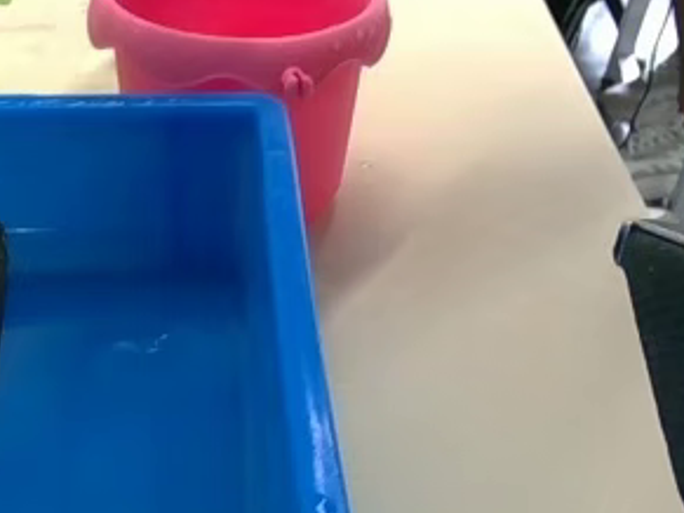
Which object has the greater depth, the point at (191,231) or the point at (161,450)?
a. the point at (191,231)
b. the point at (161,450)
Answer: a. the point at (191,231)
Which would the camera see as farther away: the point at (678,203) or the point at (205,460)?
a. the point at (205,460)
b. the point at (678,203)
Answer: b. the point at (678,203)
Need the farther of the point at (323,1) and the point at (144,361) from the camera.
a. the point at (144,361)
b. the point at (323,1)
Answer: b. the point at (323,1)
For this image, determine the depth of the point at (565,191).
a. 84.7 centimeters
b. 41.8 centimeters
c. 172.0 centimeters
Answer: b. 41.8 centimeters
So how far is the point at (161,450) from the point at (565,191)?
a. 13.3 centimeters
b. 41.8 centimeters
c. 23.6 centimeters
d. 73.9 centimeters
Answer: c. 23.6 centimeters
